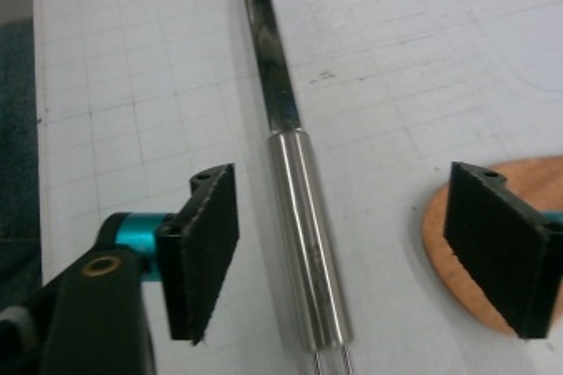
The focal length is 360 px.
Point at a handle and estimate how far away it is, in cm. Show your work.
Location: (325, 325)
Endpoints: (291, 130), (328, 347)
Span in pixels = √((328 − 291)² + (347 − 130)²) = 220 px
Actual span ≈ 9.8 cm
Depth = focal length × actual span / span in pixels = 360 × 9.8 / 220 = 16.0 cm
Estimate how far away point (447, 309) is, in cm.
16.6
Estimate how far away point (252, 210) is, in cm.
18.1
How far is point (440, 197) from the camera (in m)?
0.178
